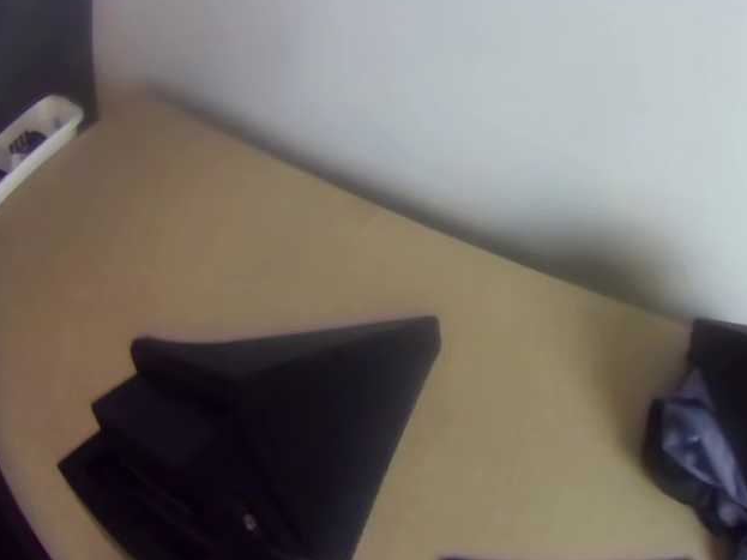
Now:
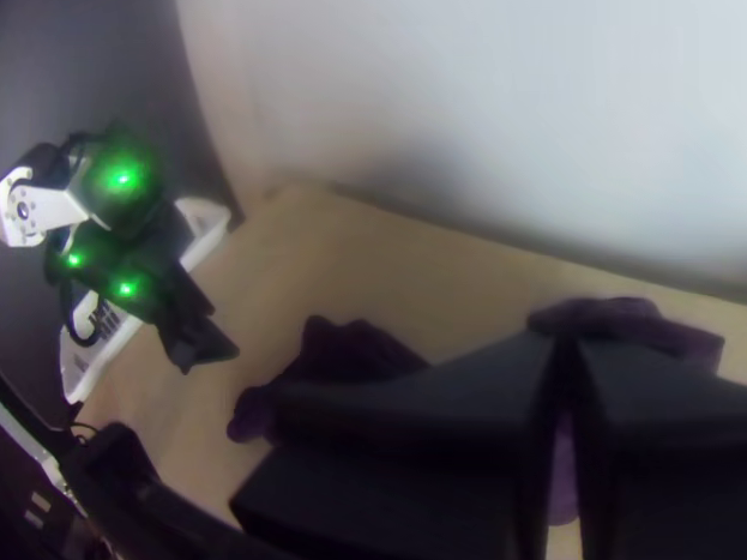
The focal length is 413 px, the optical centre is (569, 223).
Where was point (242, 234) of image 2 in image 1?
[89, 139]
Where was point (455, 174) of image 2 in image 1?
[301, 105]
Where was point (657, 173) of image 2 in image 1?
[498, 132]
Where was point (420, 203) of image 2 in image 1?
[264, 133]
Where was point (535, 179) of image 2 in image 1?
[376, 121]
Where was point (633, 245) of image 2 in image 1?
[463, 208]
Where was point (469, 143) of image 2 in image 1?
[321, 73]
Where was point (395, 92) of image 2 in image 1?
[267, 10]
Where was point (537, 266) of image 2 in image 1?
[355, 206]
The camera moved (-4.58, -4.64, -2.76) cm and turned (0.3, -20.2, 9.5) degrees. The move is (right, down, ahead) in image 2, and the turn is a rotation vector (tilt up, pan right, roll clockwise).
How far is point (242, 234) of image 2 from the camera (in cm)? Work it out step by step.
In image 1: (89, 139)
Lens distortion: too large to triangulate
Estimated depth: about 59.1 cm
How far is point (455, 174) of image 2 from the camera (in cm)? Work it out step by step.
In image 1: (301, 105)
Lens distortion: too large to triangulate
Estimated depth: about 70.7 cm
